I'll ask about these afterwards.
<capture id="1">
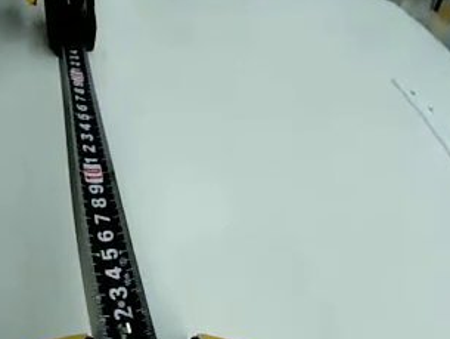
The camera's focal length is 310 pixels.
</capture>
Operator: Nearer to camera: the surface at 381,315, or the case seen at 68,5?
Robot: surface at 381,315
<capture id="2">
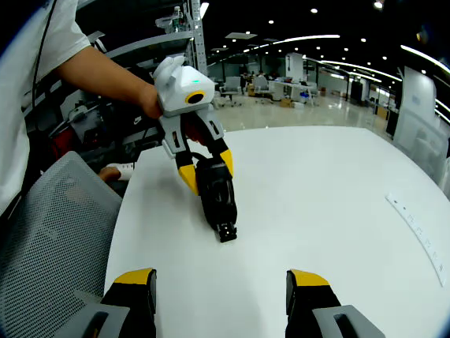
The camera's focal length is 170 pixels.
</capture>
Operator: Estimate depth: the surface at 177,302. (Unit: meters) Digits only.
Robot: 0.139
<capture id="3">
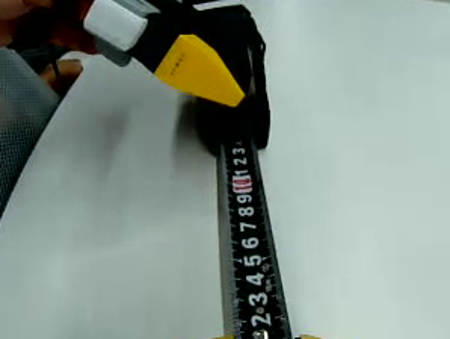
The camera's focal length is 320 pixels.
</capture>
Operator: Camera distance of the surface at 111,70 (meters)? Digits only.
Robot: 0.372
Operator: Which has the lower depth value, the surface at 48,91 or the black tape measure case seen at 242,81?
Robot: black tape measure case seen at 242,81
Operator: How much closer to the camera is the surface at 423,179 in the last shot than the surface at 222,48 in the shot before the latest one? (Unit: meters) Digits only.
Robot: 4.538
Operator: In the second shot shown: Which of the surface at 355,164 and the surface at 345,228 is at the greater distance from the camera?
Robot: surface at 355,164
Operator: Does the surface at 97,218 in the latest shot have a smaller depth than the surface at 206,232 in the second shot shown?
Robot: Yes
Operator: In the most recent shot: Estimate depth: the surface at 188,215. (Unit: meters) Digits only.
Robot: 0.192
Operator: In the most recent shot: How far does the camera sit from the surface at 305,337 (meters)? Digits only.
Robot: 0.095
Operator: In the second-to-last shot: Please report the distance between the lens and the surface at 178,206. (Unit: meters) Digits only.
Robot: 0.292
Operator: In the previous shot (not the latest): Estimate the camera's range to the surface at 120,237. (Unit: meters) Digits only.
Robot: 0.230
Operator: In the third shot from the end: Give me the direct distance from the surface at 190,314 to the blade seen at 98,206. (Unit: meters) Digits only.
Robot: 0.074
